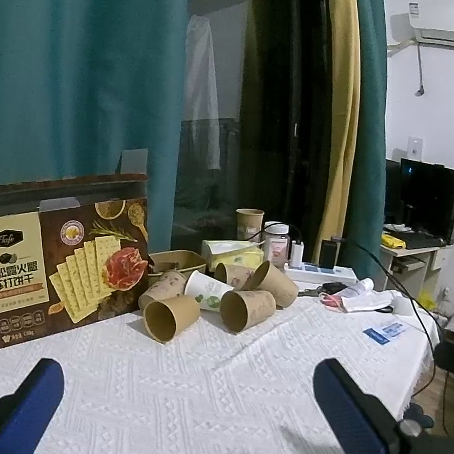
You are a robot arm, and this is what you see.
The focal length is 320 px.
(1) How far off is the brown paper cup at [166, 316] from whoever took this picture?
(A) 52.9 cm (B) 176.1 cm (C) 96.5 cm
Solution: (A)
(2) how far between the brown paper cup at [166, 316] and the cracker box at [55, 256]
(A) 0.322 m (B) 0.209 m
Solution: (B)
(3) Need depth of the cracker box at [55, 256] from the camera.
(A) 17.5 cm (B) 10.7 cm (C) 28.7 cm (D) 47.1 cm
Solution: (D)
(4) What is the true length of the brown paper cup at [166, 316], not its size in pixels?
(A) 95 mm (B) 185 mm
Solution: (A)
